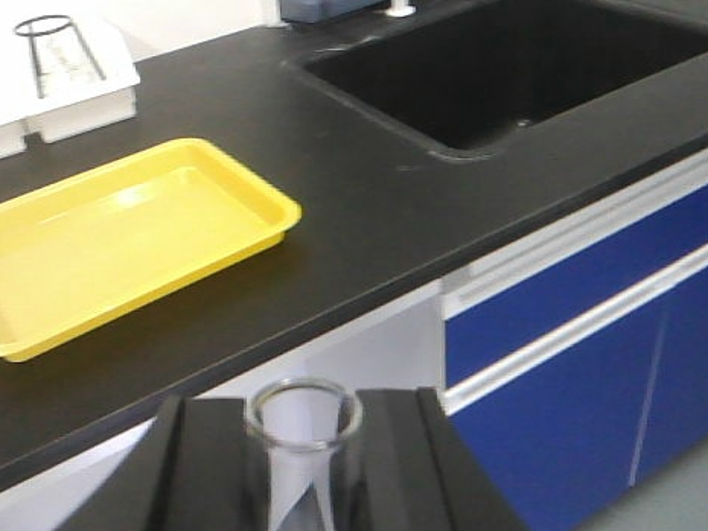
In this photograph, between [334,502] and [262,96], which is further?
[262,96]

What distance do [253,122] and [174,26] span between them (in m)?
0.361

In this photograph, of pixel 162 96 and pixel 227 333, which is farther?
pixel 162 96

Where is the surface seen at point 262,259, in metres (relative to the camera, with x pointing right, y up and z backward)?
(-0.091, 0.006, -0.739)

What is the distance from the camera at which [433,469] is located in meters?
0.097

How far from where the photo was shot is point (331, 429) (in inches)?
4.18

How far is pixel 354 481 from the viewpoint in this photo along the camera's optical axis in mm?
94

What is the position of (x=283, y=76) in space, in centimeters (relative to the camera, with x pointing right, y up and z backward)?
(-10.5, 28.4, -111.5)

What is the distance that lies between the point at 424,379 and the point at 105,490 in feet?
2.473

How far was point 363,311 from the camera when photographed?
692mm

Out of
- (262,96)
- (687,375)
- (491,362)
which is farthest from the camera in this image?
(687,375)

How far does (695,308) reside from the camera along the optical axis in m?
1.129

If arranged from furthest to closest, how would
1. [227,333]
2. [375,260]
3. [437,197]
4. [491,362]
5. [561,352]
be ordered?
1. [561,352]
2. [491,362]
3. [437,197]
4. [375,260]
5. [227,333]

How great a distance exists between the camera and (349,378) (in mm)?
745

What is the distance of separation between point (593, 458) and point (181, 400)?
1.165 meters

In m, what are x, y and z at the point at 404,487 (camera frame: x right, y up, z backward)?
(0.006, -0.027, -0.092)

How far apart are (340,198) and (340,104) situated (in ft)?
0.804

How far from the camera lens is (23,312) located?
700 millimetres

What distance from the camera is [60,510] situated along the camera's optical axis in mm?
603

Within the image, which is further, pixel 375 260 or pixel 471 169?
pixel 471 169

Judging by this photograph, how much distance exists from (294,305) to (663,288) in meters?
0.595

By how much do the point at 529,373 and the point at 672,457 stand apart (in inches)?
22.28

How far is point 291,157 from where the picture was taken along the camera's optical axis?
2.982 ft
